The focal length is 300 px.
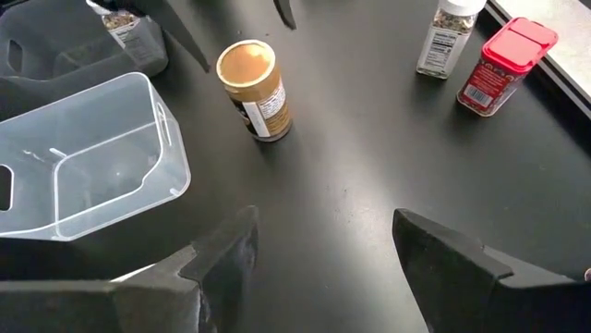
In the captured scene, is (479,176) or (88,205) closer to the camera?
(479,176)

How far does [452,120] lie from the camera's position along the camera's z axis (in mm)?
363

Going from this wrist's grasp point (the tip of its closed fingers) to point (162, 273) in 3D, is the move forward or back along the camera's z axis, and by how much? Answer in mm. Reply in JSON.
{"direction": "back", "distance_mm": 49}

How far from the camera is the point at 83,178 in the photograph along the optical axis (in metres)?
0.397

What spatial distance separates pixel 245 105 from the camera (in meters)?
0.311

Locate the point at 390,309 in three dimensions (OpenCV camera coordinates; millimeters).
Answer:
(89, 138, 292)

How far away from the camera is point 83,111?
365mm

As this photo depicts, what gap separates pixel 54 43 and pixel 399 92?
0.535 metres

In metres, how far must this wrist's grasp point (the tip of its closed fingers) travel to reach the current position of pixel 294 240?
0.230

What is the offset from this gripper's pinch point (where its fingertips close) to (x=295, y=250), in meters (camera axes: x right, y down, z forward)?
(-0.015, 0.070, 0.216)

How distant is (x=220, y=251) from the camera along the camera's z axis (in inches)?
2.82

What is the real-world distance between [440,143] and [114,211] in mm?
384

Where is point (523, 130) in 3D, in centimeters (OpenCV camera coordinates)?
(26.1, -4.4, 34.6)

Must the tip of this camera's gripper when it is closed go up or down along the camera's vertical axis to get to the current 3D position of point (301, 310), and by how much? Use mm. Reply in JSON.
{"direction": "down", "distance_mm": 125}

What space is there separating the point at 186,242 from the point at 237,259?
0.291 m

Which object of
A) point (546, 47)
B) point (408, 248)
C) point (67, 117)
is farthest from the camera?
point (67, 117)

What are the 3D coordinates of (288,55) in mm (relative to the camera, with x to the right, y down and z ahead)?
(-16, -165, 436)

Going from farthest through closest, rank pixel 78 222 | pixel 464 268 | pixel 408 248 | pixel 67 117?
pixel 67 117 > pixel 78 222 > pixel 408 248 > pixel 464 268

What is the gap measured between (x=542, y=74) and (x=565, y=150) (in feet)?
0.333

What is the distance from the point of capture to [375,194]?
1.111 ft

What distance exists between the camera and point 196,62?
0.455m

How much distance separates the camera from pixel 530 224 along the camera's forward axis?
306mm

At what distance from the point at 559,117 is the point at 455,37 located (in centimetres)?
15.8

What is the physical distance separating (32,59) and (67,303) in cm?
58.4

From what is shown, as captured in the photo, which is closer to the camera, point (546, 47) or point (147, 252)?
point (546, 47)

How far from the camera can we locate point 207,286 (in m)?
0.064

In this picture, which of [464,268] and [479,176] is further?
[479,176]
